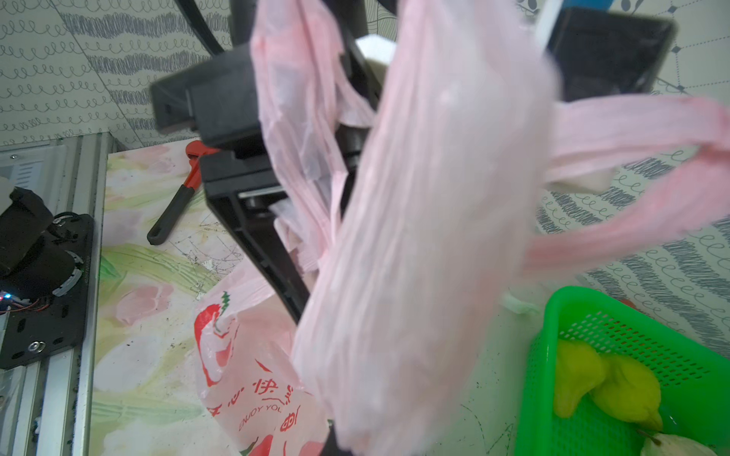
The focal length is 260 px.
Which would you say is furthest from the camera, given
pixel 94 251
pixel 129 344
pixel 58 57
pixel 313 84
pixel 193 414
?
pixel 58 57

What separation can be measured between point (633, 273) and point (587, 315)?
15.8cm

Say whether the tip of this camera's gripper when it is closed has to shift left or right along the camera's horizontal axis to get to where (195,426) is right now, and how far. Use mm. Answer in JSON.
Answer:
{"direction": "left", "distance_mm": 186}

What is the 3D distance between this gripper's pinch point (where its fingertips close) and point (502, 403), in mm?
346

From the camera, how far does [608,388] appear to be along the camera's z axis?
0.32 meters

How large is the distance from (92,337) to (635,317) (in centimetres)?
68.6

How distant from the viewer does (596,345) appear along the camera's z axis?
0.36 m

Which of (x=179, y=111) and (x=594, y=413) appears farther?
(x=594, y=413)

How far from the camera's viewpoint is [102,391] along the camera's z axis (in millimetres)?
294

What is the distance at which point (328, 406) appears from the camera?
6.1 cm

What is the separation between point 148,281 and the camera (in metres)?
0.37

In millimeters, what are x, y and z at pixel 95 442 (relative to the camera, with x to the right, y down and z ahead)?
(-282, 217, 270)

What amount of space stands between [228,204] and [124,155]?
23.04 inches

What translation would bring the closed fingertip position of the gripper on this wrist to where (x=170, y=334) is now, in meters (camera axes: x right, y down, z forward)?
(-0.250, 0.086, 0.238)

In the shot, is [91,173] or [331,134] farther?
[91,173]

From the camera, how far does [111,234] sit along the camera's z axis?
0.40m

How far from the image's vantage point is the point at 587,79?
74 millimetres

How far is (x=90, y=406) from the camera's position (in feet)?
0.94

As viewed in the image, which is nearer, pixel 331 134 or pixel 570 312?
pixel 331 134

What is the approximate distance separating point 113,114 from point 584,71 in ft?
2.35

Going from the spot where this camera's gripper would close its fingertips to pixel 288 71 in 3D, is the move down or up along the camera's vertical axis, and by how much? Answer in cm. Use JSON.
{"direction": "up", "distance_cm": 8.3}

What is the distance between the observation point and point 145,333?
1.085ft

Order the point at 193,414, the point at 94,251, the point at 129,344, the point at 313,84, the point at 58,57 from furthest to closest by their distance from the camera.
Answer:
the point at 58,57 > the point at 94,251 > the point at 129,344 > the point at 193,414 > the point at 313,84

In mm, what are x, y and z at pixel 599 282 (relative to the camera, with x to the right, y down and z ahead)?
(431, 101, 461)

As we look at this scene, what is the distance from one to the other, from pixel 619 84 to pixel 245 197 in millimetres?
117

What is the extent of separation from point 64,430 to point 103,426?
0.04 metres

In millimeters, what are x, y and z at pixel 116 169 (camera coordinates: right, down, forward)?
(-454, -92, 471)
